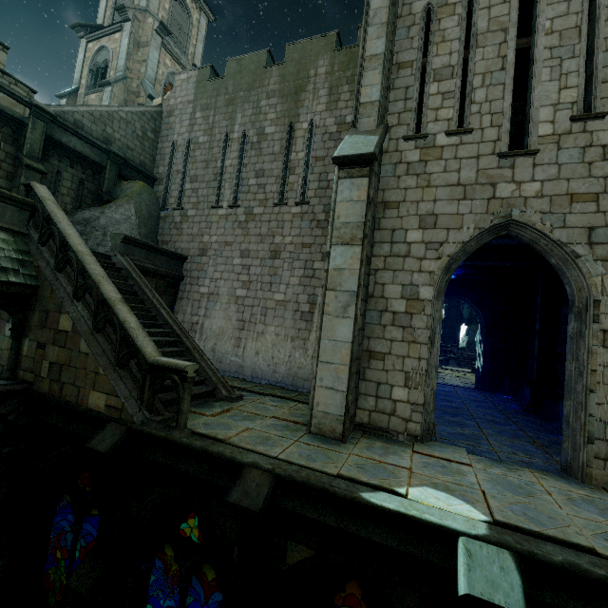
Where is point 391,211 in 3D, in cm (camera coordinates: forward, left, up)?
(745, -215, 227)

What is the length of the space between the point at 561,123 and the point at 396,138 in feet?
11.0

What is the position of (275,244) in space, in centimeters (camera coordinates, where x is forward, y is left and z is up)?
(1222, 113, 239)

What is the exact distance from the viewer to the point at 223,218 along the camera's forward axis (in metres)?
13.5

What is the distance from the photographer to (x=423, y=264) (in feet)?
23.1

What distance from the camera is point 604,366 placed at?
568 centimetres

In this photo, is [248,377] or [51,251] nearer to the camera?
[51,251]

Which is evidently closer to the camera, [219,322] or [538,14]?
[538,14]

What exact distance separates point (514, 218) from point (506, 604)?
6428 millimetres

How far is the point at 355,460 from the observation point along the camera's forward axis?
17.7ft

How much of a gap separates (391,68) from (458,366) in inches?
1243

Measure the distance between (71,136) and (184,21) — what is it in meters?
17.6

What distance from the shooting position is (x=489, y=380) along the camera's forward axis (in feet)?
51.7

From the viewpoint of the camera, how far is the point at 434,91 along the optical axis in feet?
24.3

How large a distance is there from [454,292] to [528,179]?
11.0m

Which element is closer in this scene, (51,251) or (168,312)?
(51,251)

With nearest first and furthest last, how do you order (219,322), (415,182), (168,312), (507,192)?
1. (507,192)
2. (415,182)
3. (168,312)
4. (219,322)

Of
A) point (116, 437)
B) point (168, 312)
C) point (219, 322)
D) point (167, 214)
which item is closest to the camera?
point (116, 437)

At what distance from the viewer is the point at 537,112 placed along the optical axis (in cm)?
654

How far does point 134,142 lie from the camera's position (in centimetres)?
1441

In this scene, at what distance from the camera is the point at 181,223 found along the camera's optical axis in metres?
14.3

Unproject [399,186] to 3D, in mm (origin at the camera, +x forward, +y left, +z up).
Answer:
(7445, -2338, 2873)

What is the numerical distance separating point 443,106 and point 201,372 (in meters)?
9.27
